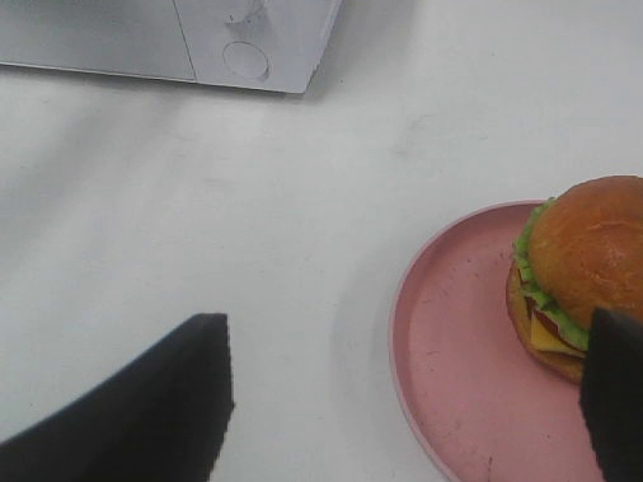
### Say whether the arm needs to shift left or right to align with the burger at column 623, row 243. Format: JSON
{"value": "right"}

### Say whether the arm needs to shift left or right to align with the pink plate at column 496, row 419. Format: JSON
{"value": "right"}

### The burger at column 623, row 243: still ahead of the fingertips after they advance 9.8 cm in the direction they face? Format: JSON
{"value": true}

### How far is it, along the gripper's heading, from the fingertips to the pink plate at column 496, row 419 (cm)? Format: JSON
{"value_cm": 18.9}

